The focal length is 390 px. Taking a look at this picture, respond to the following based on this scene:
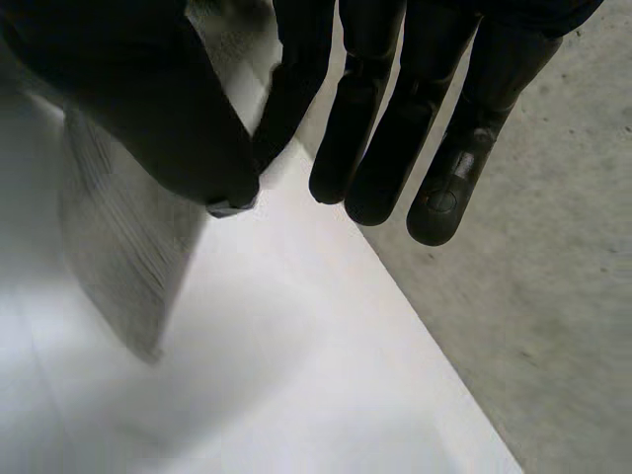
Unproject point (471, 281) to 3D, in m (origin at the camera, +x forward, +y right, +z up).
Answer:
(0.615, 0.252, -0.076)

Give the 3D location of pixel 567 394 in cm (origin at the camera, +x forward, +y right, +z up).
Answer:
(55.6, 36.8, -23.2)

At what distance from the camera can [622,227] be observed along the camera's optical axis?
51.1 centimetres

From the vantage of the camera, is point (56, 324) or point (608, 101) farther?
point (608, 101)

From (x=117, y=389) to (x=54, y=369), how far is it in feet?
0.12

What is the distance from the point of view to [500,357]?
0.60 metres

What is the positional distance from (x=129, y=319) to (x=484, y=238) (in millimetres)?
515

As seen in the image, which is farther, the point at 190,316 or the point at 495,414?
the point at 495,414

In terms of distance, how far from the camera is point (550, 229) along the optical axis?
55.4 cm

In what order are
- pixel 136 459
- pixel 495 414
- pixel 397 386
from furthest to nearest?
pixel 495 414 → pixel 397 386 → pixel 136 459

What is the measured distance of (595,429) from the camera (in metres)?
0.54

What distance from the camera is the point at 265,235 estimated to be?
18.43 inches

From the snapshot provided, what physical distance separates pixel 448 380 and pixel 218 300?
41.3cm

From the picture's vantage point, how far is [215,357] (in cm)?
31.2

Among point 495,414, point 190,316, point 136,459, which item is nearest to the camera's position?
point 136,459

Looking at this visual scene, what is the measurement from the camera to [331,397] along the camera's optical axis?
38.0 cm

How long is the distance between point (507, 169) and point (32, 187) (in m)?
0.58

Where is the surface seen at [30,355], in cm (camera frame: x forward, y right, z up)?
(22.4, -16.4, -7.1)

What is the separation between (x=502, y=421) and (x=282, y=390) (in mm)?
444

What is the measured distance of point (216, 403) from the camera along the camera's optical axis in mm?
289

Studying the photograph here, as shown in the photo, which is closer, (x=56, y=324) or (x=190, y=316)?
(x=56, y=324)

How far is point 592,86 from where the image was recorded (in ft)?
1.70

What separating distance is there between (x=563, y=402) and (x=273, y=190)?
0.52 meters
